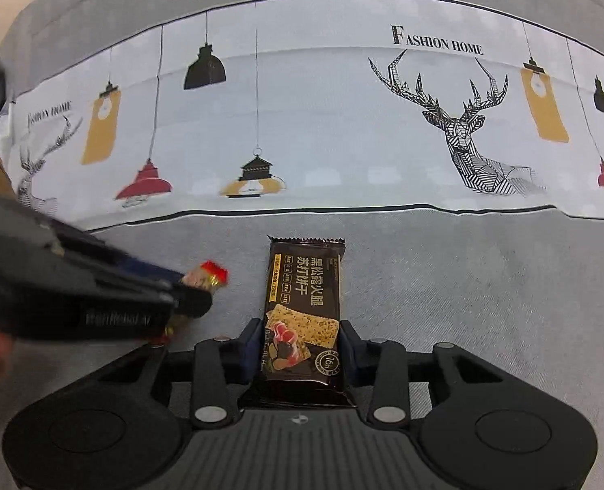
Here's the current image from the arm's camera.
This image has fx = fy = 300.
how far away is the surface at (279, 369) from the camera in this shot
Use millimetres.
122 millimetres.
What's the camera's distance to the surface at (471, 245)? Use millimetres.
216 millimetres.
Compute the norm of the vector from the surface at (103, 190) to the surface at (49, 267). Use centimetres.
27.7 centimetres.
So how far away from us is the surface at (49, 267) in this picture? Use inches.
3.7 inches.
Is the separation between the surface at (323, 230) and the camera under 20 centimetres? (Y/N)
N.
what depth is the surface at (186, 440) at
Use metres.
0.047 metres.
